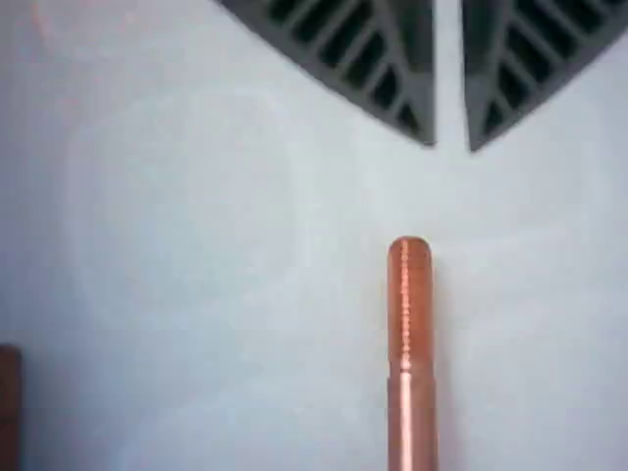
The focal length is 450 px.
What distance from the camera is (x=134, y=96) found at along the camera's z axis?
17.6cm

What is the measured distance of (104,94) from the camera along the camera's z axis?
177 millimetres

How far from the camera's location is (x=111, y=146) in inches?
7.24

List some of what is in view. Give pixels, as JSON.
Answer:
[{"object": "copper bolt", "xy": [408, 342]}]
